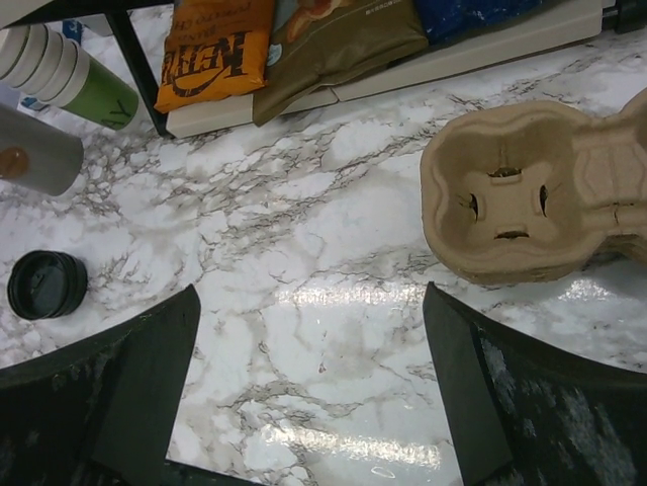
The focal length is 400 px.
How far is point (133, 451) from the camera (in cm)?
9.8
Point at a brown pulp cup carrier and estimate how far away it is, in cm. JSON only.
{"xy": [536, 184], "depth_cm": 27.1}
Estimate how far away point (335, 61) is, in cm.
36.9
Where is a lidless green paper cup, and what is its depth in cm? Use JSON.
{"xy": [106, 101], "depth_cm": 51.8}
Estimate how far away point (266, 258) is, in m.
0.421
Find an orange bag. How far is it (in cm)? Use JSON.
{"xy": [216, 43], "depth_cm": 43.9}
